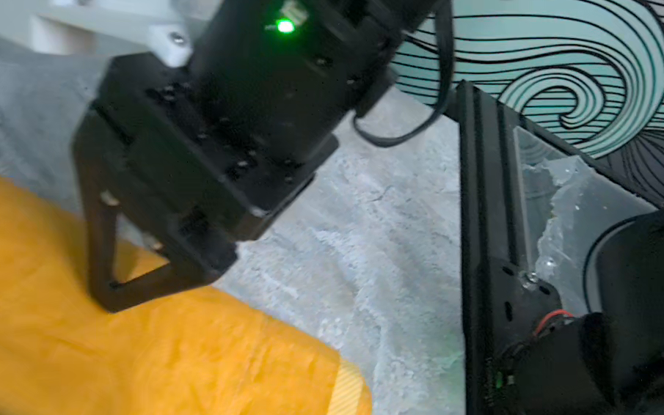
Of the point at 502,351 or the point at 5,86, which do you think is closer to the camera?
the point at 5,86

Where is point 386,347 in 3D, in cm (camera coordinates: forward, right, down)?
(30.3, 3.3, 8.3)

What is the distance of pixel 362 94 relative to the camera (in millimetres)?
177

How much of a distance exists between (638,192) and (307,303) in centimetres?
48.6

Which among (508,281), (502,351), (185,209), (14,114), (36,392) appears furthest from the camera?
(508,281)

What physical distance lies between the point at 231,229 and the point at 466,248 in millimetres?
271

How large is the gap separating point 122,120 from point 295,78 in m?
0.058

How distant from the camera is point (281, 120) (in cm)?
17.2

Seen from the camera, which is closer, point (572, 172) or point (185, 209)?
point (185, 209)

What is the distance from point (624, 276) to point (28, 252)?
0.299 m

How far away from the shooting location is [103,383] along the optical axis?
0.206 meters

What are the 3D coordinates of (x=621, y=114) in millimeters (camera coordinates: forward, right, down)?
(547, 293, -85)

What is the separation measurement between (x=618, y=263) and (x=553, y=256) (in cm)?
16.6

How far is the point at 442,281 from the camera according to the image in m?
0.360

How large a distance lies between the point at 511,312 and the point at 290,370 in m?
0.191

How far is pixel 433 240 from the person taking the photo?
37.9cm

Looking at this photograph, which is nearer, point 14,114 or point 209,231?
point 209,231

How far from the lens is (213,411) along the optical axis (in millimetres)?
221

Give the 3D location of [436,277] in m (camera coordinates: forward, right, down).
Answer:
(0.360, 0.073, 0.049)

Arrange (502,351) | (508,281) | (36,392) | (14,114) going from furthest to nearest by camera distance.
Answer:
(508,281), (502,351), (14,114), (36,392)

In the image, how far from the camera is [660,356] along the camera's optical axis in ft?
0.769

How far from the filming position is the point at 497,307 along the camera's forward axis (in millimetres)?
354

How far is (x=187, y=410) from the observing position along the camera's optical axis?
0.216 meters
